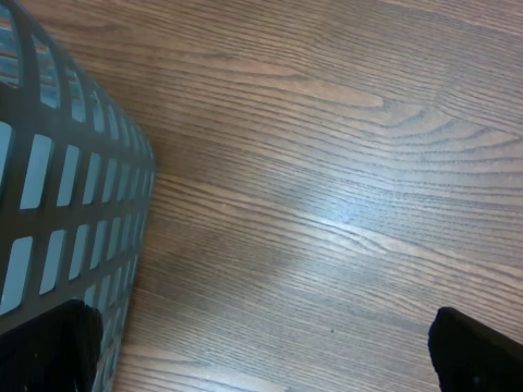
To line the hand up with the black slotted basket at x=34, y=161, how far left or right, and how far up or down? -> Just 7.7 cm to the left and 3.0 cm up.
What's the approach distance from the fingertips to the black slotted basket? -> 4.2 cm from the fingertips.
